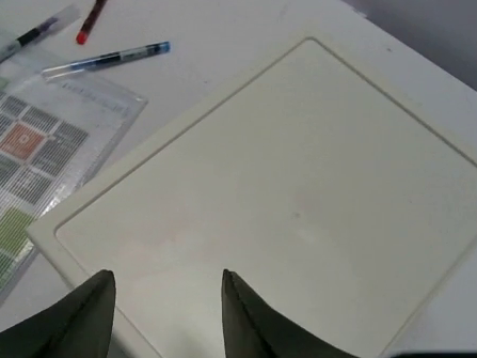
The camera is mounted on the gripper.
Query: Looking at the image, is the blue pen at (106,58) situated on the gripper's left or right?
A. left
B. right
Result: A.
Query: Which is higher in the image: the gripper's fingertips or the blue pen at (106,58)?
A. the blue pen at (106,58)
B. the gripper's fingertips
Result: A.
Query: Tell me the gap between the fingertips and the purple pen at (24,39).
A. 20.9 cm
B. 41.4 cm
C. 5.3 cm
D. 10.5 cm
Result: B.
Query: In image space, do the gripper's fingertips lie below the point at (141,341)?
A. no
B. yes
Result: A.
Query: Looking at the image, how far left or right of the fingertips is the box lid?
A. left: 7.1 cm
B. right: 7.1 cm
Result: B.
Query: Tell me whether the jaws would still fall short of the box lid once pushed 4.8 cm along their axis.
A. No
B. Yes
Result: B.
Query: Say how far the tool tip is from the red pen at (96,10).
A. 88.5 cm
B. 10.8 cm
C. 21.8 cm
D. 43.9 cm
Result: D.
